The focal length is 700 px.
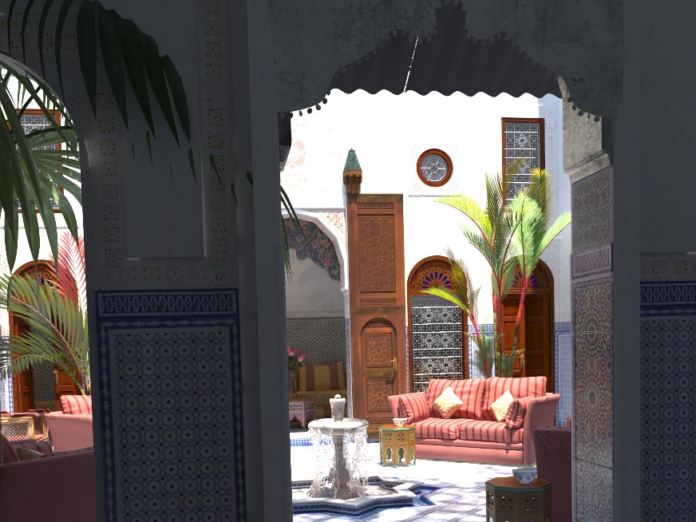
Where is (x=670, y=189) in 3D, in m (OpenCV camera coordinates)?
(1.19, -0.25, 2.72)

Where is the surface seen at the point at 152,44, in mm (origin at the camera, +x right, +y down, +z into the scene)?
(-643, -696, 2431)

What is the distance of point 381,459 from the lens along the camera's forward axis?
5703 millimetres

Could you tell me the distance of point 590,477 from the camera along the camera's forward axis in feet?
7.90

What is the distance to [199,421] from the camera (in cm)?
232

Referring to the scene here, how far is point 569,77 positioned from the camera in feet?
7.83

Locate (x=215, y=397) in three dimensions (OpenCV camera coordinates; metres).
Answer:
(-0.45, 0.46, 2.34)

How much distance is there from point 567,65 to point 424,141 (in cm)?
515

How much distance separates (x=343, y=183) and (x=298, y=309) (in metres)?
2.58

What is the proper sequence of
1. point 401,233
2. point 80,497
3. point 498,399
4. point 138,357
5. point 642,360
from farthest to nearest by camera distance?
point 401,233
point 498,399
point 80,497
point 642,360
point 138,357

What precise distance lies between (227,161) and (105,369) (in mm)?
811

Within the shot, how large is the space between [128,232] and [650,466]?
207 cm

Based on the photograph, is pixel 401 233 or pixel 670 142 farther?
pixel 401 233

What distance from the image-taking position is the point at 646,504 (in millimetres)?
2558

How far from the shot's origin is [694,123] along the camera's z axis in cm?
276

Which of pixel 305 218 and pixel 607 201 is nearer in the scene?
pixel 607 201

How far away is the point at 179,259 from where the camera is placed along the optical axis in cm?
238

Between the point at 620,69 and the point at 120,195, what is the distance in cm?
167

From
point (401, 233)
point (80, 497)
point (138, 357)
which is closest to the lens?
point (138, 357)

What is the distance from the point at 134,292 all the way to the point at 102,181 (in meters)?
0.38

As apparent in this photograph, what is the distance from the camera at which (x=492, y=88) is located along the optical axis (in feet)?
11.2

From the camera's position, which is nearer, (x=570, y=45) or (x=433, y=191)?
(x=570, y=45)

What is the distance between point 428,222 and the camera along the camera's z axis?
7414 millimetres
